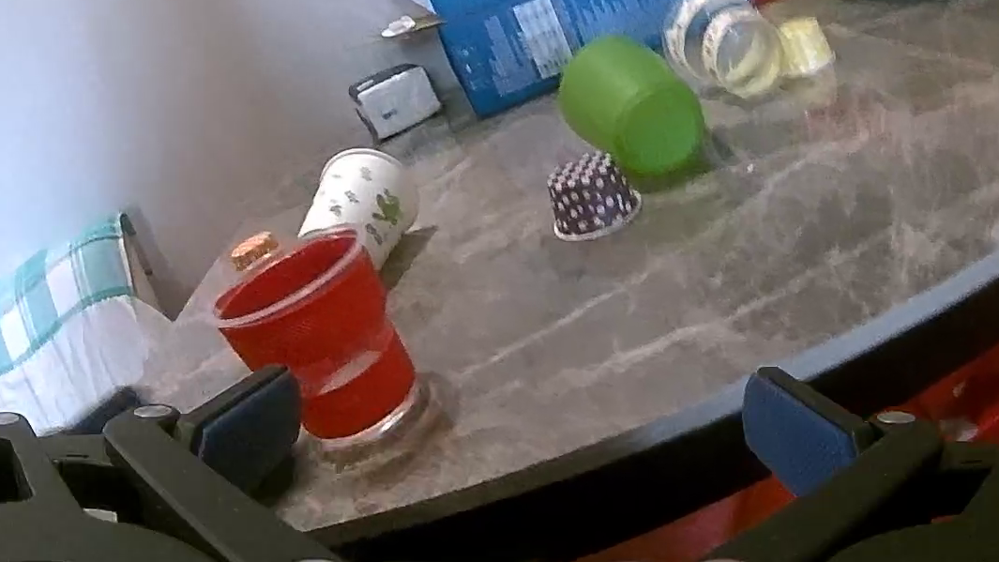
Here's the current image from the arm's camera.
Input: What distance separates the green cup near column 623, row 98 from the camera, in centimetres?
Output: 37.3 centimetres
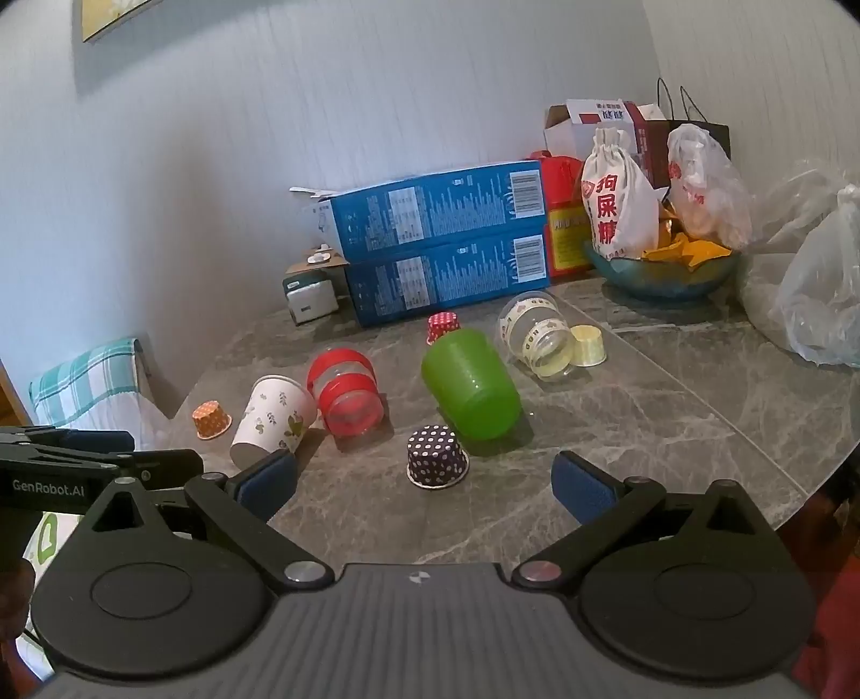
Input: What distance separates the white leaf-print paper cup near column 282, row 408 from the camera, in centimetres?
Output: 34.0 centimetres
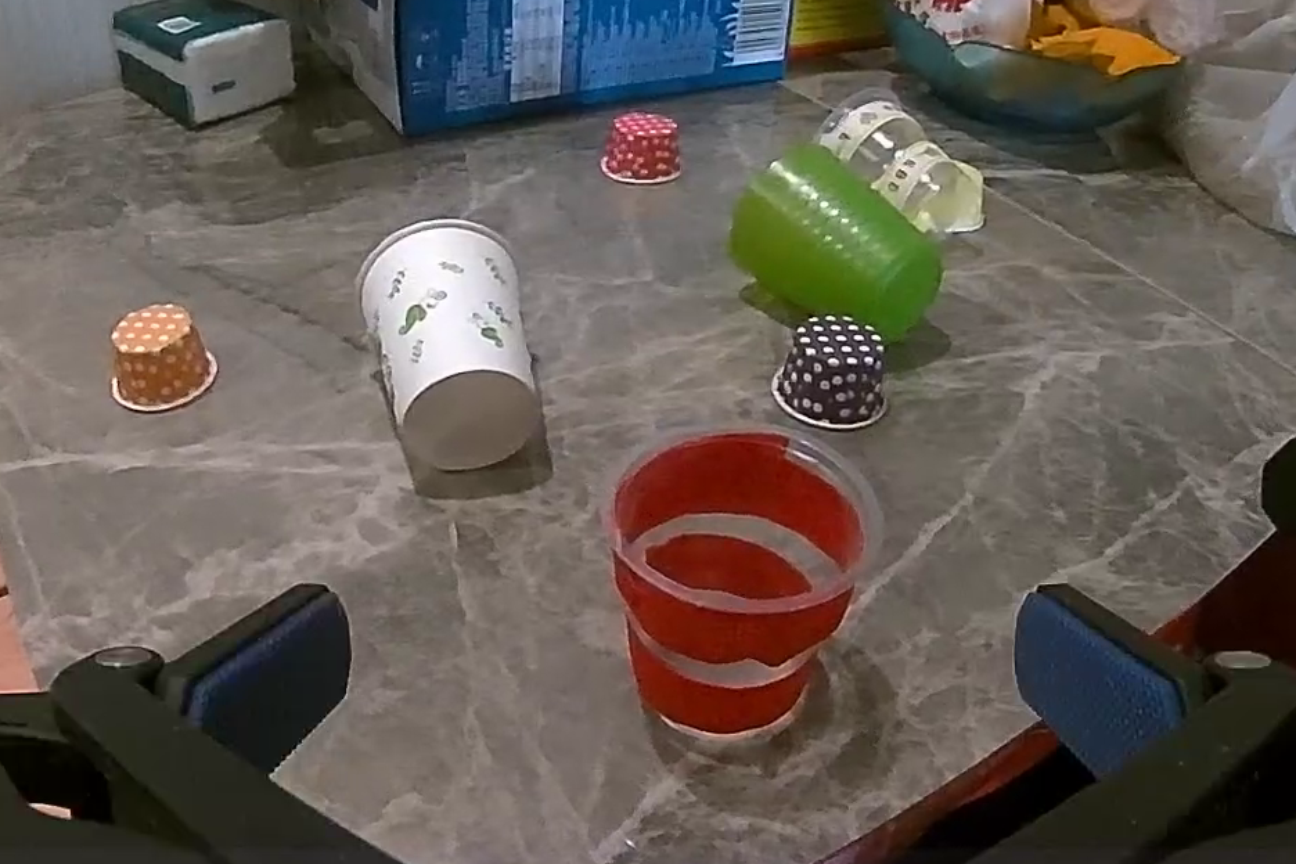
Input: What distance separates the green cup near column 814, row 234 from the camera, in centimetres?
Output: 45.7 centimetres
